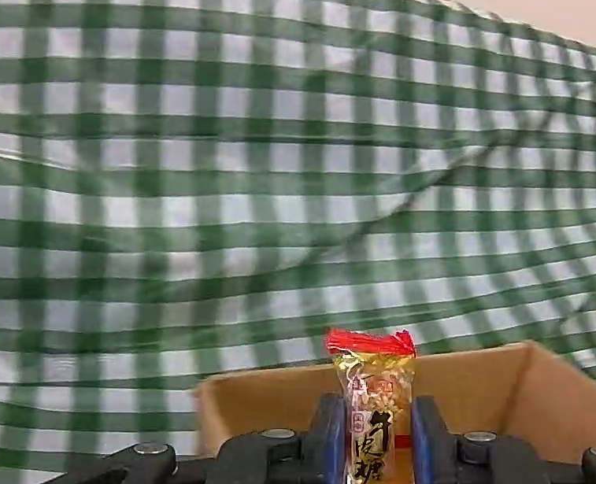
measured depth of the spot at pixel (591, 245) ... 29.6 inches
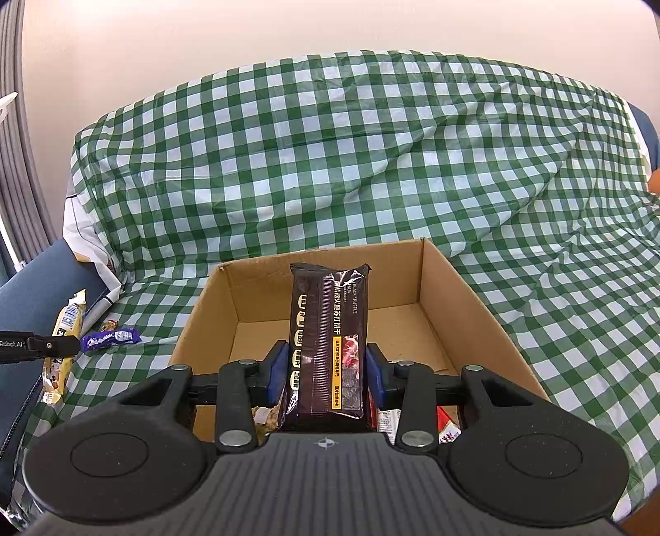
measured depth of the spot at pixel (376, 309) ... 17.1 inches
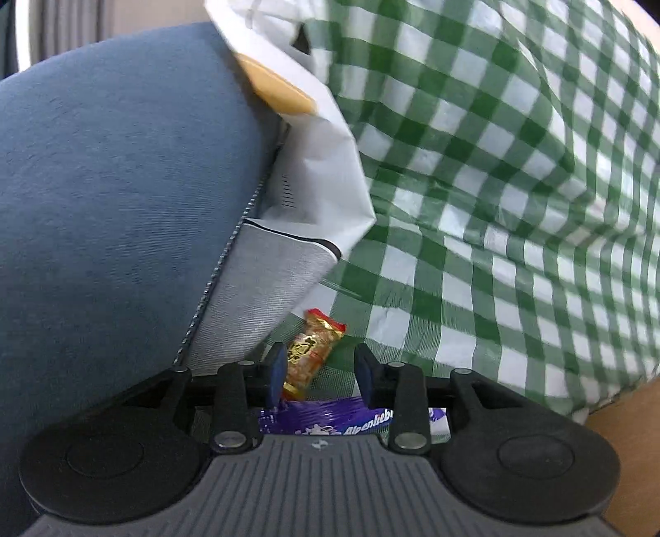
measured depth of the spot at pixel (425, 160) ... 11.7 inches
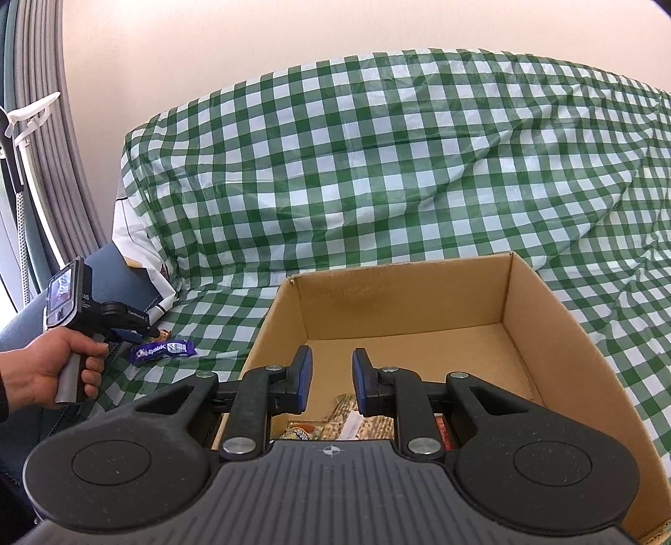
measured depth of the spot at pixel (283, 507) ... 1.6 inches
